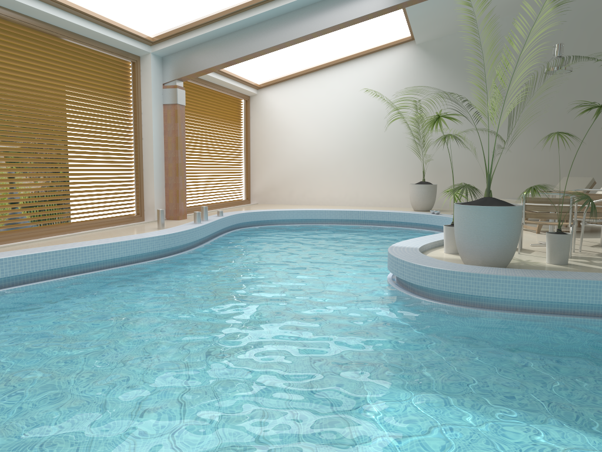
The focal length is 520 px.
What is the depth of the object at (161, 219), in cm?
856.8
